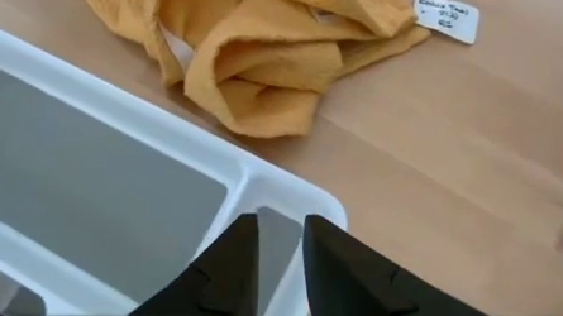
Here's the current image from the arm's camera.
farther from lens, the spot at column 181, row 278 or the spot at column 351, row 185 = spot at column 351, row 185
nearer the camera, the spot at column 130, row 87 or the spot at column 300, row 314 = spot at column 300, row 314
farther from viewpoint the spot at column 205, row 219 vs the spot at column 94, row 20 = spot at column 94, row 20
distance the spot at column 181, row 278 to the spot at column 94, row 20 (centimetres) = 31.2
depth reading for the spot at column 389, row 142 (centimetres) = 30.1
